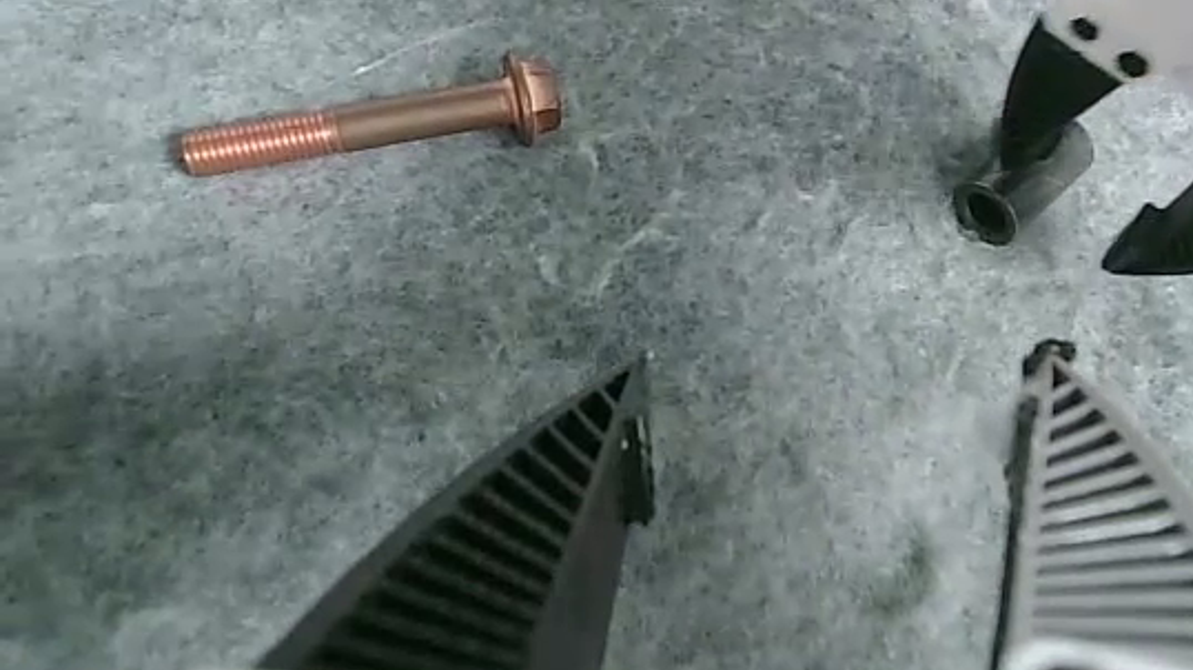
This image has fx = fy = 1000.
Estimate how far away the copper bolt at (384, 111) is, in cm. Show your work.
True size ≈ 7.3 cm
Edge pixels: (190, 131), (558, 94)
Size in pixels = sqrt((558 - 190)^2 + (131 - 94)^2) = 370 px
Depth = focal length * true size / size in pixels = 1000 * 7.3 / 370 = 19.7 cm
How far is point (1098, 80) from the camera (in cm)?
18.9
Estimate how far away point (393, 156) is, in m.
0.213
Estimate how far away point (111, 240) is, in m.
0.192
